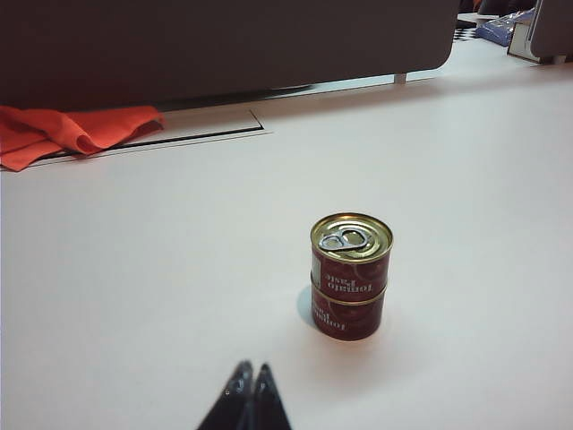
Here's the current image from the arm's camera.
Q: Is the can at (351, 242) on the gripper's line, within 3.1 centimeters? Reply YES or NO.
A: NO
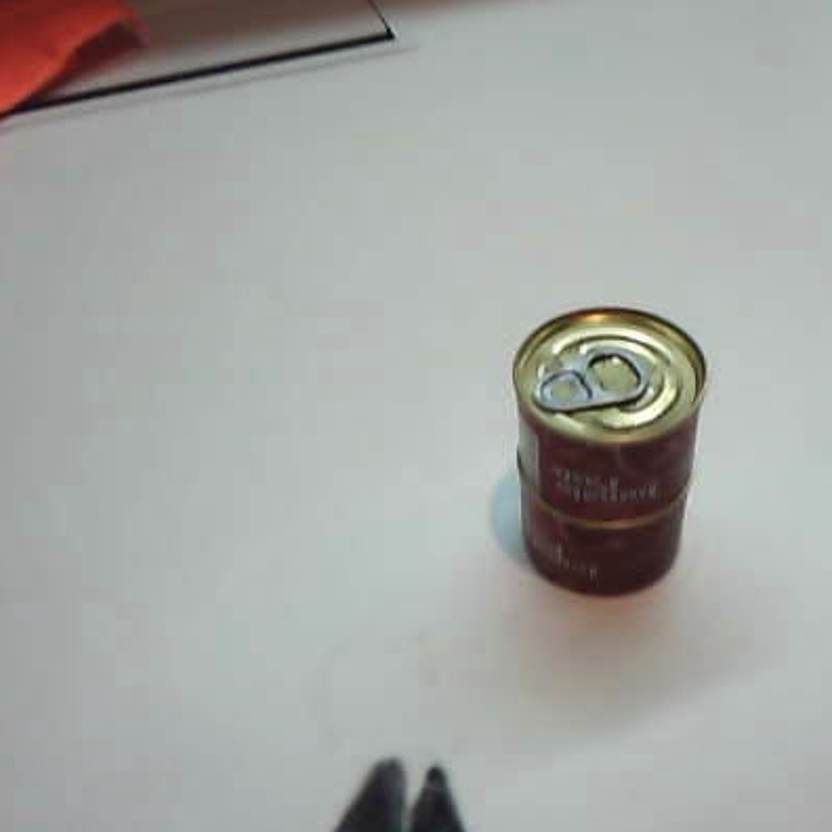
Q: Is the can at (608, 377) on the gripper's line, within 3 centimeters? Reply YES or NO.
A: NO
